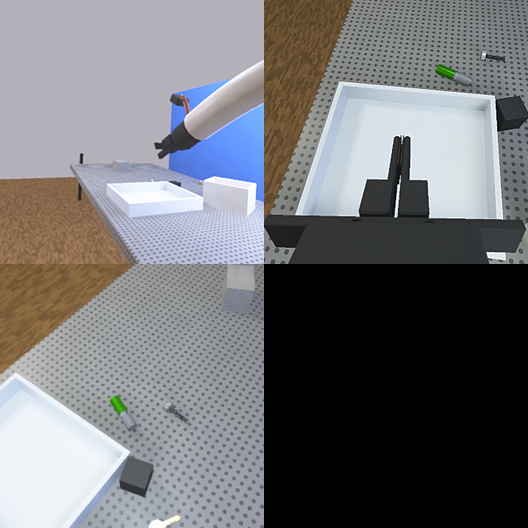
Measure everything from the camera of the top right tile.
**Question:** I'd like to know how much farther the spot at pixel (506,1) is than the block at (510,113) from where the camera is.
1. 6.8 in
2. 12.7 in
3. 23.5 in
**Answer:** 1

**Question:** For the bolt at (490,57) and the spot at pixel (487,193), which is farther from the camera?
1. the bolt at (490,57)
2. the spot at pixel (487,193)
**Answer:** 1

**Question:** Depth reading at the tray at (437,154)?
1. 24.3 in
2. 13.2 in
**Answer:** 2

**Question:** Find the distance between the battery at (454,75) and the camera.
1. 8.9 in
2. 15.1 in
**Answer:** 2

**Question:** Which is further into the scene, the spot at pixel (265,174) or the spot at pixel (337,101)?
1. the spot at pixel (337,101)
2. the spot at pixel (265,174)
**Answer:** 2

